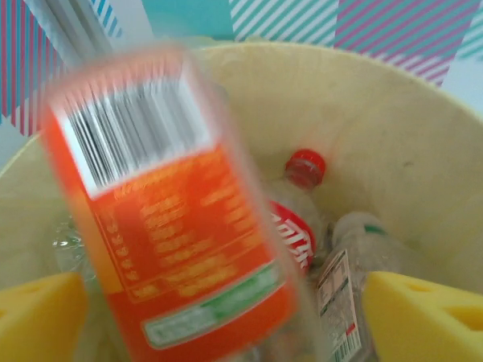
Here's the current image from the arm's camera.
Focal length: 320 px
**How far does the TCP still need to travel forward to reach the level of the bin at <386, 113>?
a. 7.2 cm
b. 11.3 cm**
b

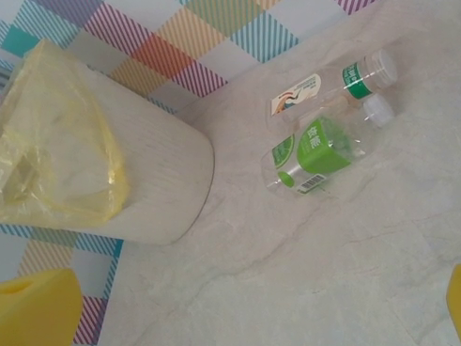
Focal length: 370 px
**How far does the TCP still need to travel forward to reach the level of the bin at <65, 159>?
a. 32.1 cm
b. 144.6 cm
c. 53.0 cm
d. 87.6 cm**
a

